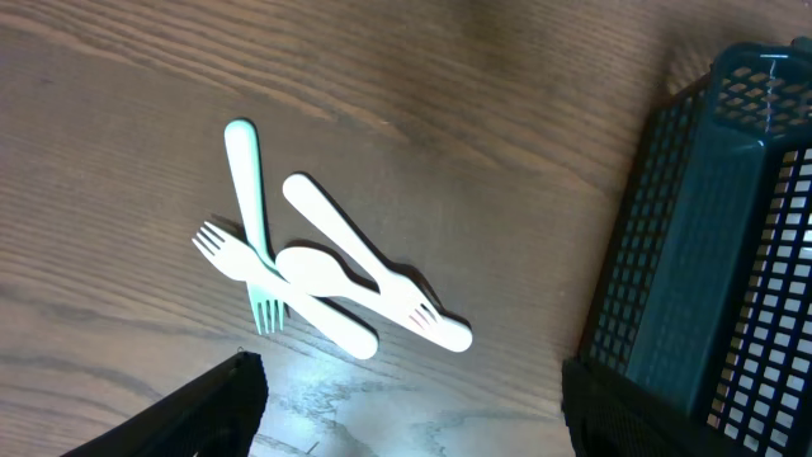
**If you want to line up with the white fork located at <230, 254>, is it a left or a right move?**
left

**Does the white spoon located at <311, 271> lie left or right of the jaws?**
left

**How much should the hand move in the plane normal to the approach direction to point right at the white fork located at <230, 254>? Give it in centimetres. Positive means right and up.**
(-13.0, -7.6)

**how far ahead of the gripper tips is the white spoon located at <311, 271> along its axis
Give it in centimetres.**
19.2

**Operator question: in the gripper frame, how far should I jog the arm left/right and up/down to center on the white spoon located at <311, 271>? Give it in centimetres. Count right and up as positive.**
(-7.3, -9.2)

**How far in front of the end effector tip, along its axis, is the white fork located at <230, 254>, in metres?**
0.190

